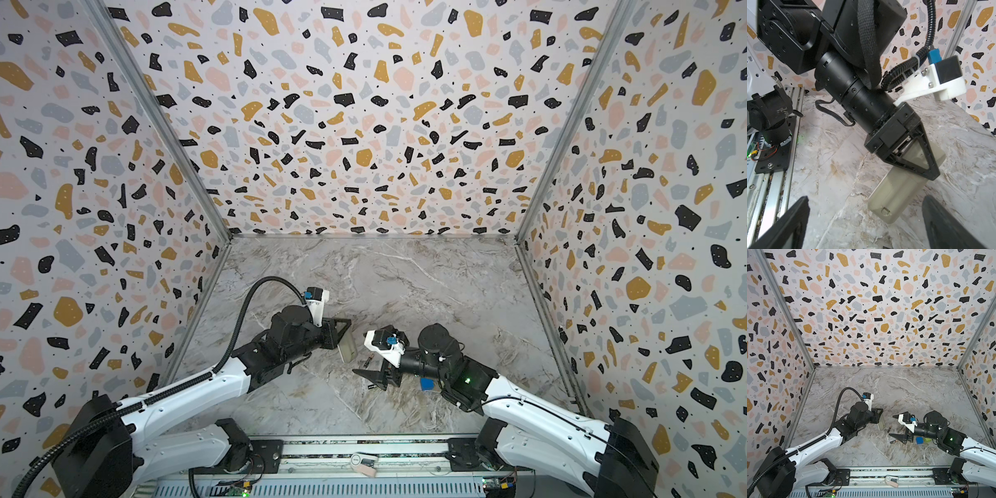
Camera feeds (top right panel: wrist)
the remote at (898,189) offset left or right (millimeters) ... right 47
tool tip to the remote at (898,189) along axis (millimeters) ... 74
